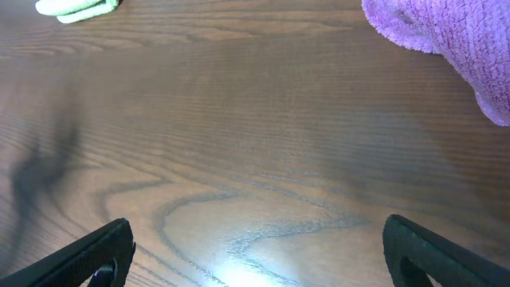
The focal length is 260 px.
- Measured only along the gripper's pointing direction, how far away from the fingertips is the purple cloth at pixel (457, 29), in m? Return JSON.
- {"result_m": 0.097}
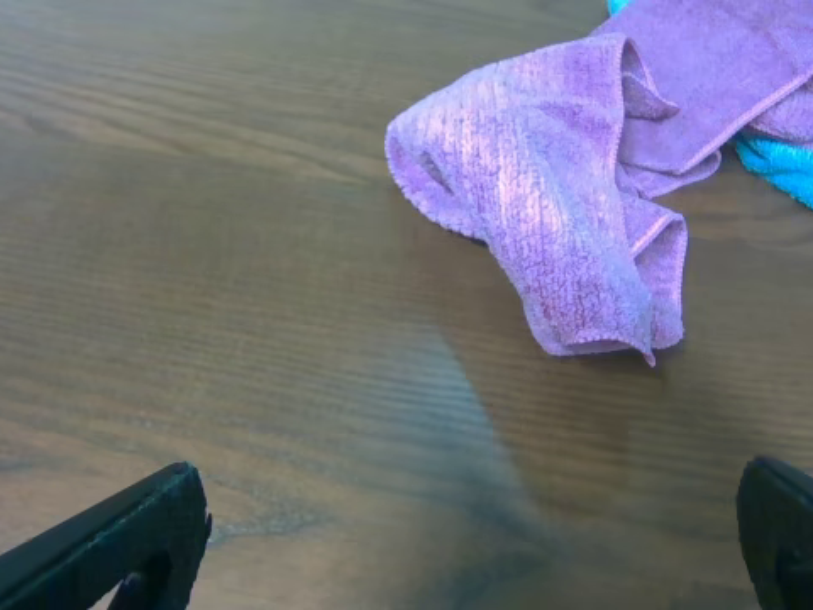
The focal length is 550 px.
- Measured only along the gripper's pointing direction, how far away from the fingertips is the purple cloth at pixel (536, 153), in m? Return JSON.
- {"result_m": 0.167}
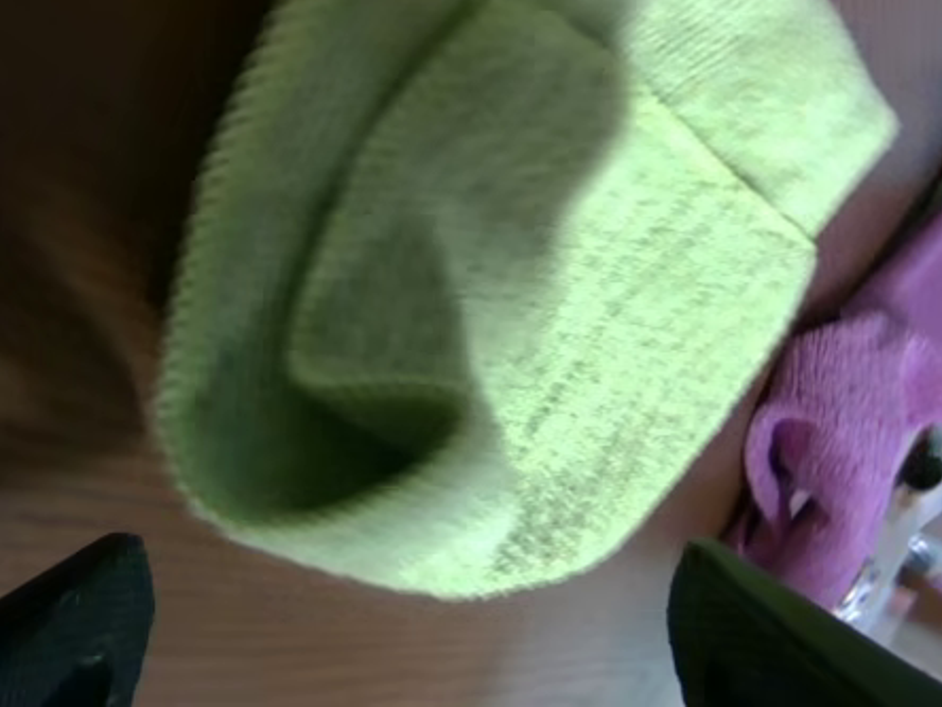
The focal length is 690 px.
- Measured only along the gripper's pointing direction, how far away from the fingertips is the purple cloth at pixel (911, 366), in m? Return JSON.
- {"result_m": 0.260}
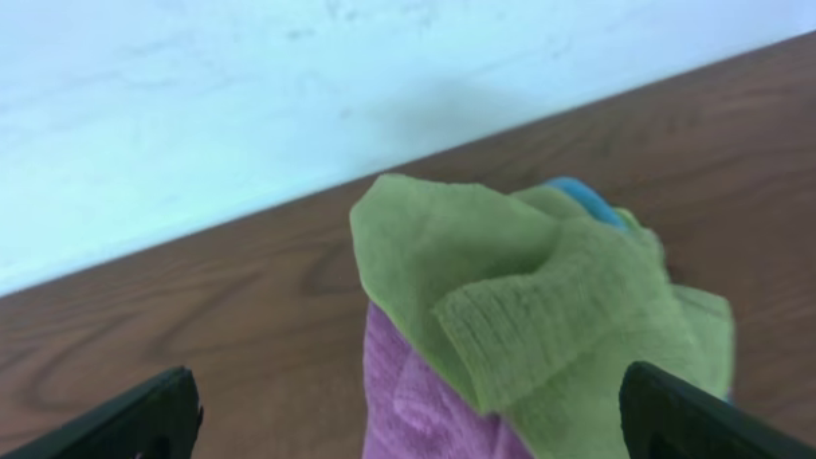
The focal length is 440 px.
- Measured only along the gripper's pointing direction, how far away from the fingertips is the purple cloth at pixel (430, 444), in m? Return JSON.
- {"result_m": 0.101}
